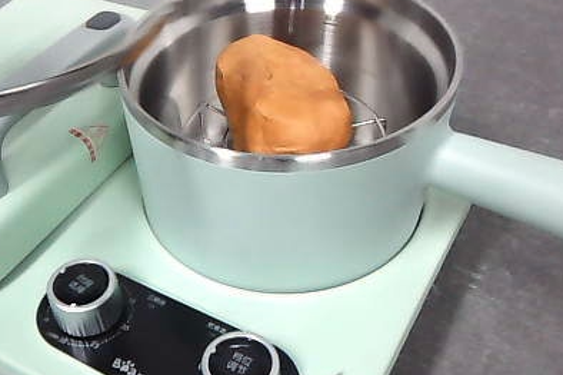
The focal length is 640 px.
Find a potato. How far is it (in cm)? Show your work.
Position in the image: (282, 96)
Opposite edges: (217, 94), (345, 94)
Size in pixels = 345 − 217 = 128 px
True size ≈ 6.1 cm
Depth = focal length × true size ÷ size in pixels = 640 × 6.1 ÷ 128 = 30.5 cm
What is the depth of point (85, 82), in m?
0.303
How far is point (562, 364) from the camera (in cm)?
33.9
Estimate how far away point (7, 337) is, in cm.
30.9
